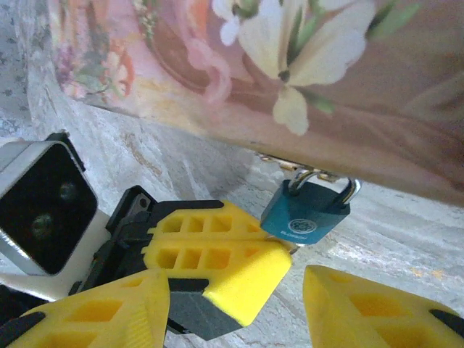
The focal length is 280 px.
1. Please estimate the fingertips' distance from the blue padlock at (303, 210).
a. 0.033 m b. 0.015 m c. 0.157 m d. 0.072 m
a. 0.033 m
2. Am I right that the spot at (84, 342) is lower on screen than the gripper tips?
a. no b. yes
b. yes
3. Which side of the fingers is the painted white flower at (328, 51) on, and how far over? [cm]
1.5 cm right.
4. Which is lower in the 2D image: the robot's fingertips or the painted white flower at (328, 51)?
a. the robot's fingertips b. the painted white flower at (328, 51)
a. the robot's fingertips
